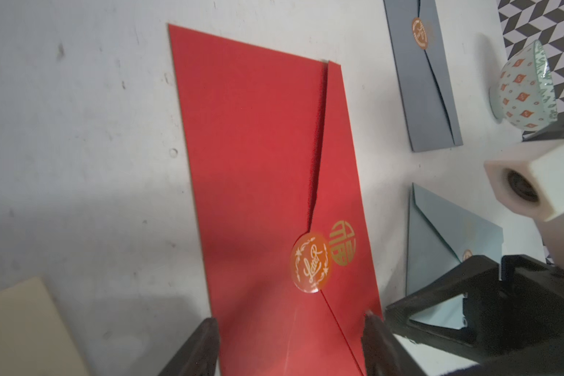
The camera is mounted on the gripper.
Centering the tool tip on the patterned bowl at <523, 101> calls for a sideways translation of 32.0 cm to the right.
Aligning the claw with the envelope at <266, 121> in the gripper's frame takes 0.6 cm to the left and 5.5 cm up.
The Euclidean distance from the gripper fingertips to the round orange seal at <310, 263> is 5.1 cm.
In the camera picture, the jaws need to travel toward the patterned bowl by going up.
